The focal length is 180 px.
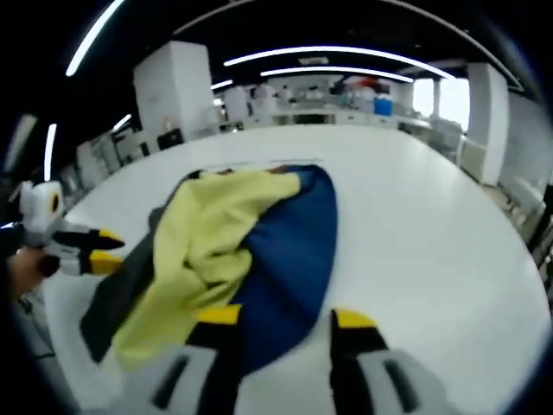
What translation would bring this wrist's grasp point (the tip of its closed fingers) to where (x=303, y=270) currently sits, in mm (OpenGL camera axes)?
(4, 20, -10)

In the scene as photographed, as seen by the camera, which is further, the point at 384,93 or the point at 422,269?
the point at 384,93

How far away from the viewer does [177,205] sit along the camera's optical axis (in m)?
0.173

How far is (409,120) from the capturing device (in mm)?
1746

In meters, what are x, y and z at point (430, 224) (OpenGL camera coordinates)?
(0.192, 0.000, -0.180)

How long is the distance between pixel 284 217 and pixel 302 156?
0.266m

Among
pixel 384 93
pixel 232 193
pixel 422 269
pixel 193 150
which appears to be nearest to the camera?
pixel 422 269

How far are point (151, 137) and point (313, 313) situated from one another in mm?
3409

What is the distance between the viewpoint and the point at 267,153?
46.2 centimetres

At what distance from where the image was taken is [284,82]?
16.594 feet

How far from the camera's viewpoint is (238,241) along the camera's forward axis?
155 millimetres

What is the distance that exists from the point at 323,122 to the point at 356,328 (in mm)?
3279

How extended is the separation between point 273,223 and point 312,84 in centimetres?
691.7

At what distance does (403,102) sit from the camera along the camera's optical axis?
416.1 centimetres

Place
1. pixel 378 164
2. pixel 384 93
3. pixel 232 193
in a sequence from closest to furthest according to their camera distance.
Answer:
pixel 232 193
pixel 378 164
pixel 384 93

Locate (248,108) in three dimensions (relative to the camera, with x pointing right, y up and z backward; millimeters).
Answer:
(-474, 1561, -2062)

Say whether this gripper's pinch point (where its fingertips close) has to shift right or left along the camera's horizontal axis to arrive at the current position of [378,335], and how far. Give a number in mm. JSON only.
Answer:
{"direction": "right", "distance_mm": 35}

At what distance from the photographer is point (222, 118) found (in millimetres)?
2205

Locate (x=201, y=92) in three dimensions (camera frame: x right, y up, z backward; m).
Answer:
(-1.374, 2.220, -2.224)

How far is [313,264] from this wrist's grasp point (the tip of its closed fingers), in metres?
0.031

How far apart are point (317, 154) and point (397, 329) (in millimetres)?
404

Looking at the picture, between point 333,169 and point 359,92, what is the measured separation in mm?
6148

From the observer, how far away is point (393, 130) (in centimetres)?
72.3

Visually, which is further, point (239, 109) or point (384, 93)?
point (384, 93)

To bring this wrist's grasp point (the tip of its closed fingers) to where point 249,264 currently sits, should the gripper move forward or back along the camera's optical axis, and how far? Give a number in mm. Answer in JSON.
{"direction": "forward", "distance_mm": 20}

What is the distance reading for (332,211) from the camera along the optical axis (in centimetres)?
19.5

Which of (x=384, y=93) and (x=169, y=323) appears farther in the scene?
(x=384, y=93)
